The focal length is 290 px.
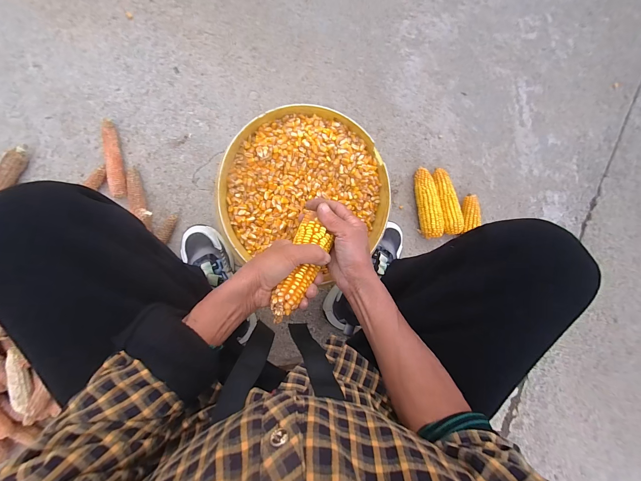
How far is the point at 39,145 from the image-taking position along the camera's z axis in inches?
23.88

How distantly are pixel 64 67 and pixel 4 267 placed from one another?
2.003 feet

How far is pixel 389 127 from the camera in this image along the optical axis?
2.329 feet

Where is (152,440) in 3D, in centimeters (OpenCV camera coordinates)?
(-14.7, 17.5, 25.1)

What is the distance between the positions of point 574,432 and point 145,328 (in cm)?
107.6

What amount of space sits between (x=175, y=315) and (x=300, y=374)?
150 millimetres

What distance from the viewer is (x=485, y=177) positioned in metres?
0.736

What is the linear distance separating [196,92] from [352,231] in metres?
0.544

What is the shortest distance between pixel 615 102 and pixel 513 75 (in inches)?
12.80

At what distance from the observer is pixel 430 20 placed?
73.1 centimetres

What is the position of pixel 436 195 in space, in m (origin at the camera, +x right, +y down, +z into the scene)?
(0.272, -0.106, 0.675)

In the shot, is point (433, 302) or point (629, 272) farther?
point (629, 272)

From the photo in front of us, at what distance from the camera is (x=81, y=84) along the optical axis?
621mm

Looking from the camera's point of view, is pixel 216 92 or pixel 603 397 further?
pixel 603 397

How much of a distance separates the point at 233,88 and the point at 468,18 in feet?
2.068

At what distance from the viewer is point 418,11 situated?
2.362ft

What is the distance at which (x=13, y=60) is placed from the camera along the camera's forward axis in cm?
61.2

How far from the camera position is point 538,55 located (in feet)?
2.546

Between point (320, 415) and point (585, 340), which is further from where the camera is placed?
point (585, 340)

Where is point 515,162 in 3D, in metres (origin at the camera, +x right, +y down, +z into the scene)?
(0.512, -0.205, 0.753)

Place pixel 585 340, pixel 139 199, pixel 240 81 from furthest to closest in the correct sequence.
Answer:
pixel 585 340
pixel 240 81
pixel 139 199

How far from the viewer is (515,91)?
753 mm

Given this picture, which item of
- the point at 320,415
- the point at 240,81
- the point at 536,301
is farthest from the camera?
the point at 240,81
